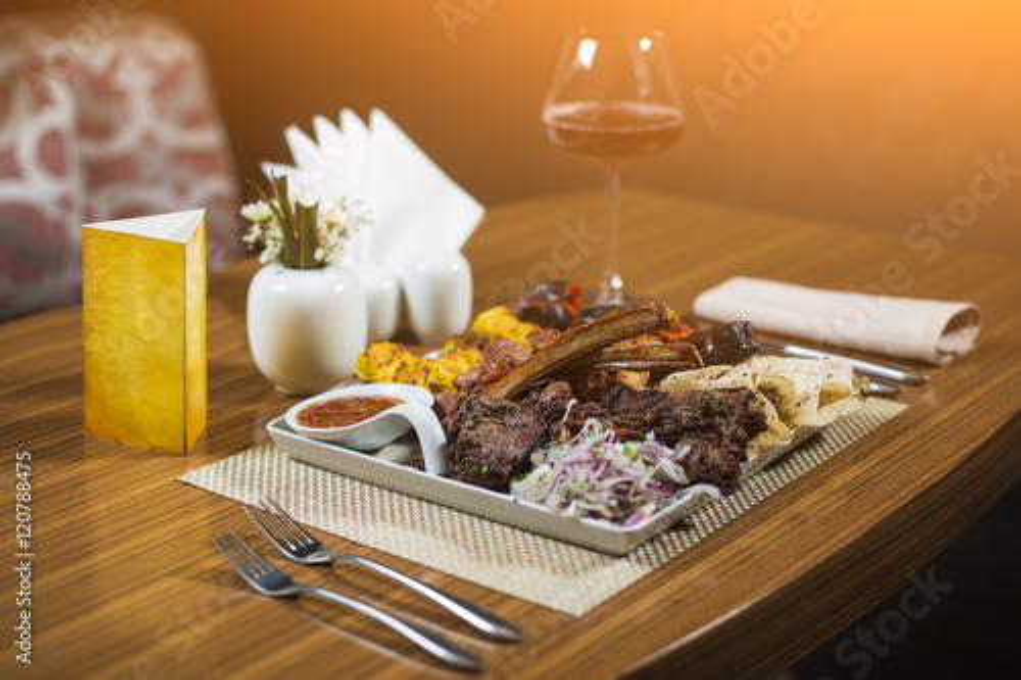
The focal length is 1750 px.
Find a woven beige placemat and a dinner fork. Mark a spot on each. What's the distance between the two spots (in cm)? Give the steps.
Woven beige placemat: pixel (493, 540), depth ≈ 101.1 cm
Dinner fork: pixel (325, 554), depth ≈ 98.5 cm
Gap in the image plane ≈ 9.4 cm
Depth gap = 101.1 - 98.5 = 2.6 cm
Straight-line distance = sqrt(gap in the image plane^2 + depth gap^2) = sqrt(9.4^2 + 2.6^2) = 9.8 cm
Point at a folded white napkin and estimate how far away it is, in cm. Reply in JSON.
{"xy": [848, 317], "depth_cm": 136.7}
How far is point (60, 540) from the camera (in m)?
1.020
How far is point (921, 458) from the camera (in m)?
1.120
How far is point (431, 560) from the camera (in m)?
0.989
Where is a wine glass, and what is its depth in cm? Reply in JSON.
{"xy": [613, 117], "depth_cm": 142.7}
